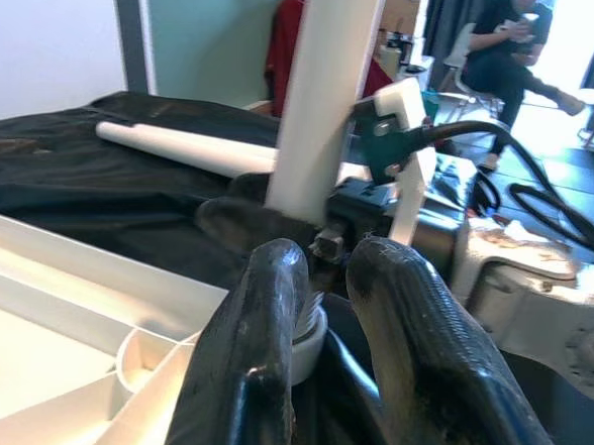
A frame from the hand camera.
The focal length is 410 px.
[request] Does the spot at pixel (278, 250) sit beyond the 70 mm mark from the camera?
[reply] Yes
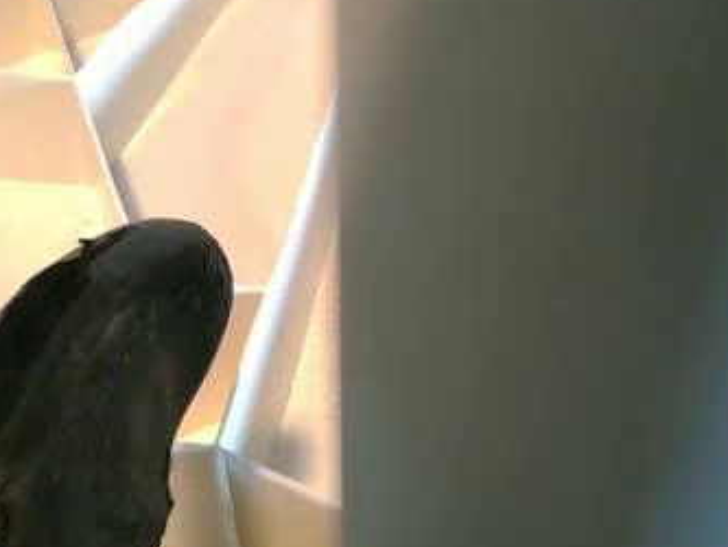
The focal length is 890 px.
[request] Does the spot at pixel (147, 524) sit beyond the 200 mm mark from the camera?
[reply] No
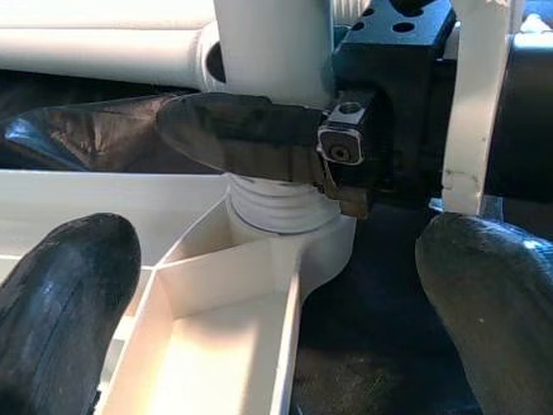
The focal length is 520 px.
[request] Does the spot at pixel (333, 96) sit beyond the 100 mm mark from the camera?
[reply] Yes
